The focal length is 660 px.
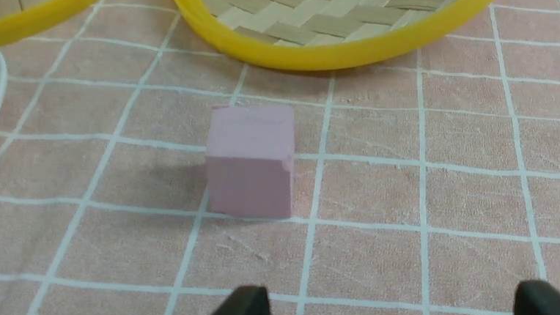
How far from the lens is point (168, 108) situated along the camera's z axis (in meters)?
0.35

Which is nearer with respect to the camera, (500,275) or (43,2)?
(500,275)

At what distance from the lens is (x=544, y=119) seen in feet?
1.09

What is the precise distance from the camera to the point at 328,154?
0.32m

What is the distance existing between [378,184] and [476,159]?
2.05 inches

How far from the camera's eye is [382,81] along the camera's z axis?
36.0 centimetres

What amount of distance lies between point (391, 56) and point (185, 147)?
113 millimetres

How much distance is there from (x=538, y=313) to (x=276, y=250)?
184mm

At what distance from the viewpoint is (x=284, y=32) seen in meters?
0.38

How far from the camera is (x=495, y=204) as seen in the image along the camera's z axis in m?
0.29

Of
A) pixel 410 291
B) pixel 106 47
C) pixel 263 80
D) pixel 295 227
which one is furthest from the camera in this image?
pixel 106 47

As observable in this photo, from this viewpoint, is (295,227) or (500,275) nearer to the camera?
(500,275)

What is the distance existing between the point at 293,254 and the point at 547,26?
9.30 inches

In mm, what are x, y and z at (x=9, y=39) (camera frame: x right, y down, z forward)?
(-148, -65, 391)

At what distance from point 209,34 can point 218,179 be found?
0.415ft

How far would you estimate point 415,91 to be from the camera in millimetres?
353

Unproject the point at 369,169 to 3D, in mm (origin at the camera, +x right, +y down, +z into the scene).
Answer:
(42, 6, 309)

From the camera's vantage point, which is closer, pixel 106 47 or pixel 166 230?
pixel 166 230

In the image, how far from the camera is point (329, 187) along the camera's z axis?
0.30 metres

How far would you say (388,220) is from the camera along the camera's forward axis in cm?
28.6

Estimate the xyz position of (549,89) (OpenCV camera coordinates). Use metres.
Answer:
(0.148, -0.037, 0.352)

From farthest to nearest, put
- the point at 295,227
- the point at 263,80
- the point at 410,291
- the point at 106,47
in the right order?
the point at 106,47, the point at 263,80, the point at 295,227, the point at 410,291

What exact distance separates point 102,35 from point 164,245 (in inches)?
6.47
